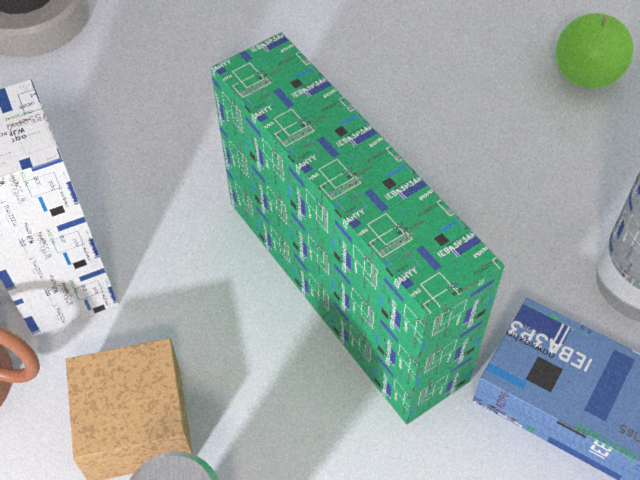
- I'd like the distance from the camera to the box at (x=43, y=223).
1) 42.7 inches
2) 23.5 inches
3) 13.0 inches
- 2
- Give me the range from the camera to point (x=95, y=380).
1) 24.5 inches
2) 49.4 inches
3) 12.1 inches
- 1
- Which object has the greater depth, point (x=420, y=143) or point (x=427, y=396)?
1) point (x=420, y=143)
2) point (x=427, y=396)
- 1
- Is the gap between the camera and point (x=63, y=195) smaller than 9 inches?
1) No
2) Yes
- 1
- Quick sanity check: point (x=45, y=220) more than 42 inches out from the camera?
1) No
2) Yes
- 1
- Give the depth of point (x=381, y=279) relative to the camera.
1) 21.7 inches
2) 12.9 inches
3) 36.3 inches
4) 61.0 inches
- 1
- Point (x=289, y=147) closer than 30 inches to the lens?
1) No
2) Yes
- 2
